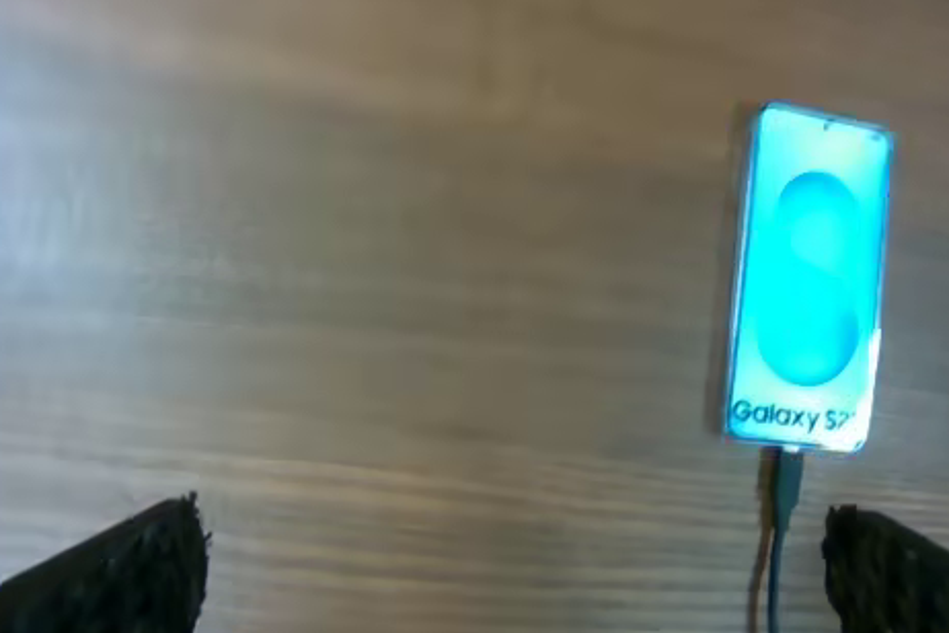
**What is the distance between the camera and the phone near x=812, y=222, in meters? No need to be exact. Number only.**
0.29

